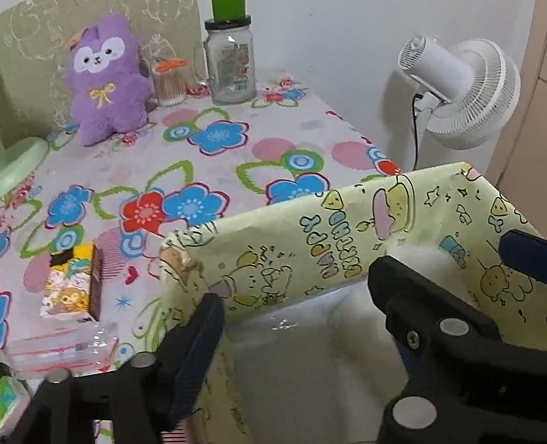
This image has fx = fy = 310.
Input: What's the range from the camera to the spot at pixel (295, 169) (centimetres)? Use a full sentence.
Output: In camera coordinates, the spot at pixel (295, 169) has a depth of 34.1 cm.
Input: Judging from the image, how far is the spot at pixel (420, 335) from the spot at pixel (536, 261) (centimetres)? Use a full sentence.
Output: The vector from the spot at pixel (420, 335) to the spot at pixel (536, 261) has a length of 8.7 cm.
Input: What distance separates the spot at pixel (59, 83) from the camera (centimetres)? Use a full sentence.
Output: Relative to the camera, the spot at pixel (59, 83) sits at a depth of 45.1 cm.
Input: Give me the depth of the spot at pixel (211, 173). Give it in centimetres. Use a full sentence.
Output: The depth of the spot at pixel (211, 173) is 34.5 cm.
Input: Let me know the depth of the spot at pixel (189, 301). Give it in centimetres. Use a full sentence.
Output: The z-distance from the camera to the spot at pixel (189, 301) is 13.3 cm.
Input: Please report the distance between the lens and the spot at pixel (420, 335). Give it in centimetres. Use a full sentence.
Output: The camera sees the spot at pixel (420, 335) at a depth of 6.9 cm.
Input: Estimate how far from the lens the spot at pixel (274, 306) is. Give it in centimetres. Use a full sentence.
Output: The distance from the camera to the spot at pixel (274, 306) comes out to 20.1 cm.
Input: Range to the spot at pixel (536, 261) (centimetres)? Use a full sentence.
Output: The estimated depth of the spot at pixel (536, 261) from the camera is 10.2 cm.
